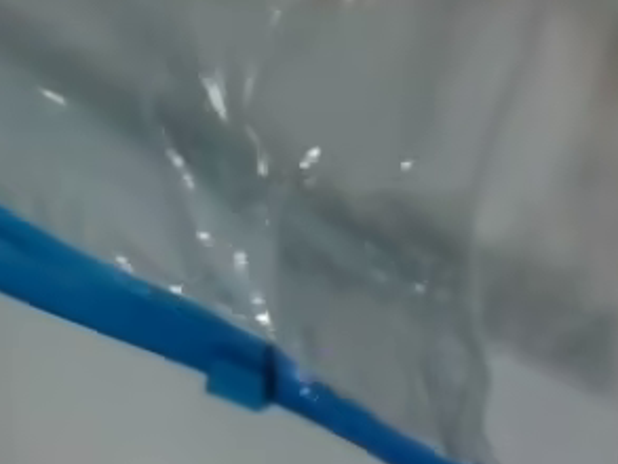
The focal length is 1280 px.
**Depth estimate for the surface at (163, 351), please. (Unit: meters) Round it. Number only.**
0.21

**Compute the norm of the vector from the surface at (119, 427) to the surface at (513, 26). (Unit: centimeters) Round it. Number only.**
12

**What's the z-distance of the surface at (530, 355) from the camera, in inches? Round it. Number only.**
8

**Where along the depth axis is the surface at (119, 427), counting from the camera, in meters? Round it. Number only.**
0.26

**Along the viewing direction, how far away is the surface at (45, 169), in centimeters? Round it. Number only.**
27

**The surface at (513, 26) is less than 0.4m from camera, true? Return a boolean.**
True

